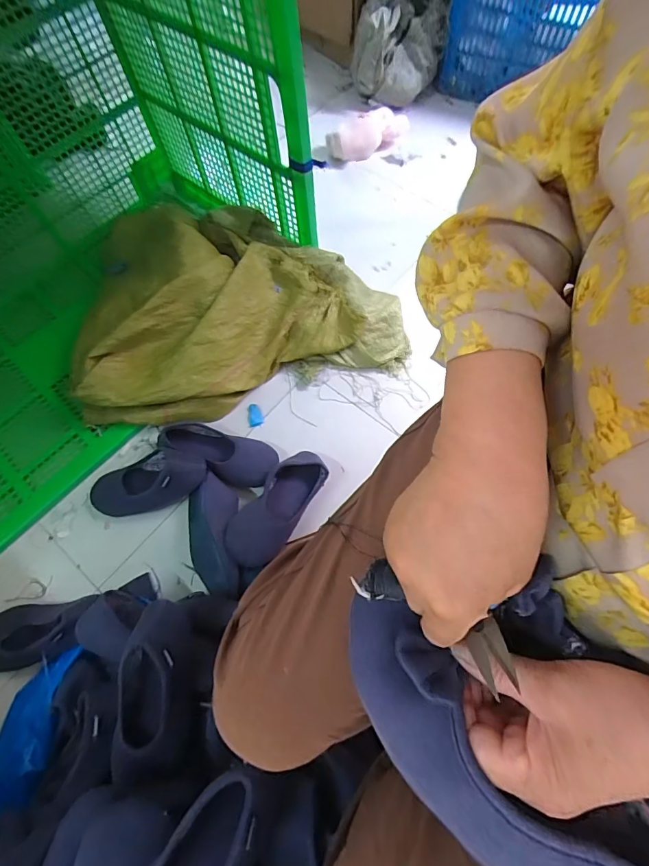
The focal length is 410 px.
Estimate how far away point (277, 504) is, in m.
0.716
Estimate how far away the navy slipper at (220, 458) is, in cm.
83.2
